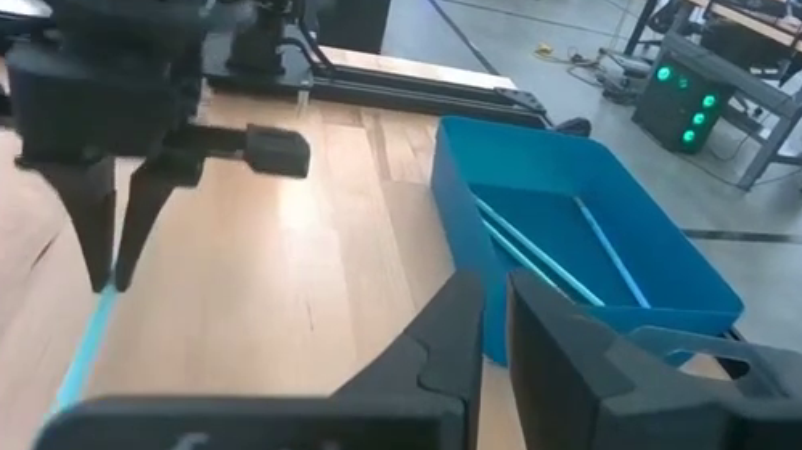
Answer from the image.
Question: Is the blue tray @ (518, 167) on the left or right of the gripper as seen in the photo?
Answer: right

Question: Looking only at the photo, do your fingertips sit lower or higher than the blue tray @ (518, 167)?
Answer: lower

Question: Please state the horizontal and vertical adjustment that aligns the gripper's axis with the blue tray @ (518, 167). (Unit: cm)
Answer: right by 6.9; down by 9.5

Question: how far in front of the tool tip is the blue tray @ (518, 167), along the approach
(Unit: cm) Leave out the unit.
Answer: 43.0

